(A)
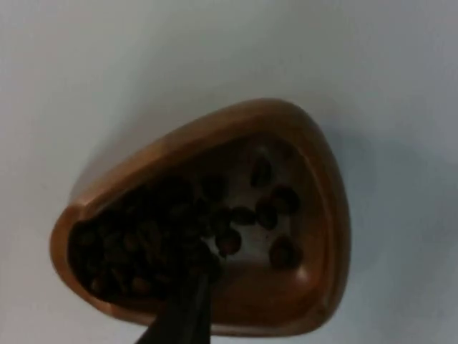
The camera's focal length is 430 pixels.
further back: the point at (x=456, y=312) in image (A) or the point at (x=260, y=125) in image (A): point at (x=456, y=312) in image (A)
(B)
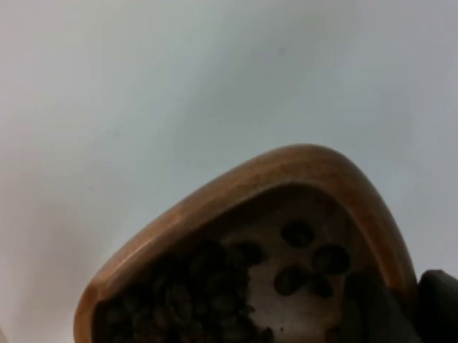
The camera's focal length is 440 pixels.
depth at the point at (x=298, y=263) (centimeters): 12
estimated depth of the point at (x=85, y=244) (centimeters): 34
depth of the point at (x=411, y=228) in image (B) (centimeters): 34
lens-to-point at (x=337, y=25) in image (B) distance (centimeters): 35
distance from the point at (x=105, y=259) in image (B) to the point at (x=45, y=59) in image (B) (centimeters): 16
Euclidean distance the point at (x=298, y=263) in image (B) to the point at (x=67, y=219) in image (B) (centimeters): 26
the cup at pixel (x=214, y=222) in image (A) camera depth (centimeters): 15
